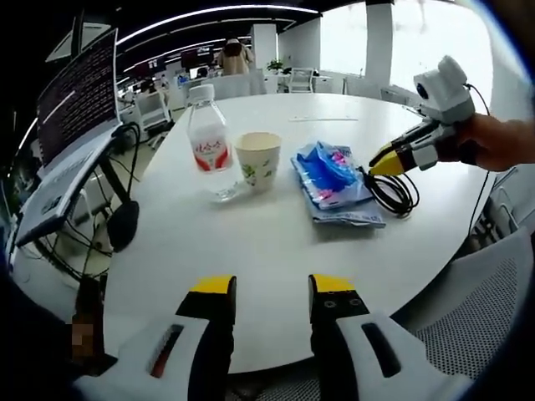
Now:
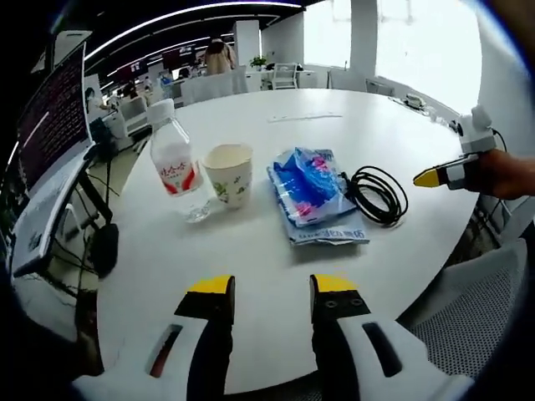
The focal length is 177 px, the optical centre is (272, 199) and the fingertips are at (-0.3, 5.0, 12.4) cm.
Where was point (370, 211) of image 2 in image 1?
[386, 201]
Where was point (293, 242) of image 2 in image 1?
[317, 220]
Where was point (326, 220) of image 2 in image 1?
[345, 205]
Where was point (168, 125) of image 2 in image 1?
[206, 107]
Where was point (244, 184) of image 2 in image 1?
[272, 168]
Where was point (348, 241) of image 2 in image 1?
[366, 223]
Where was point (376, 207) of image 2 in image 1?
[391, 198]
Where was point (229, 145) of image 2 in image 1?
[258, 133]
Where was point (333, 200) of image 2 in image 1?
[353, 186]
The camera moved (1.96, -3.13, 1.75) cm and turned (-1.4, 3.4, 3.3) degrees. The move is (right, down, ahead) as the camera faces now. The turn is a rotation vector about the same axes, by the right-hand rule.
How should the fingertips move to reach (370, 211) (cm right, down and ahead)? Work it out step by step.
Match in image 1: (386, 201)
Lens distortion: too large to triangulate
Estimated depth ≈ 23.2 cm
Right of the camera ≈ 14.6 cm
Down from the camera ≈ 1.8 cm
Offset = (right, down, depth) - fingertips = (14.6, 1.8, 23.2) - (-0.3, 5.0, 12.4) = (14.9, -3.2, 10.8) cm
Is that point where the fingertips would close? no
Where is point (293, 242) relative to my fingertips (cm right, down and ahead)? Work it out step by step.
Match in image 1: (317, 220)
Lens distortion: small
Corrected for the turn = (317, 220) rotated by (1.4, -3.4, -3.3) degrees = (307, 213)
Disparity in y = 213 - 242 = -29 px
Pixels from centre = 213 - 199 = 14 px
Depth = (focal length * move down - pixels from centre * move ahead) / disparity = (177 * (-3.13) - 14 * 1.75) / (-29) = (-554.01 - 24.5) / (-29) = -578.51 / (-29) = 19.9 cm
Right of the camera ≈ 2.5 cm
Down from the camera ≈ 5.0 cm
Offset = (right, down, depth) - fingertips = (2.5, 5.0, 19.9) - (-0.3, 5.0, 12.4) = (2.8, 0.0, 7.5) cm
Is that point where the fingertips would close? no
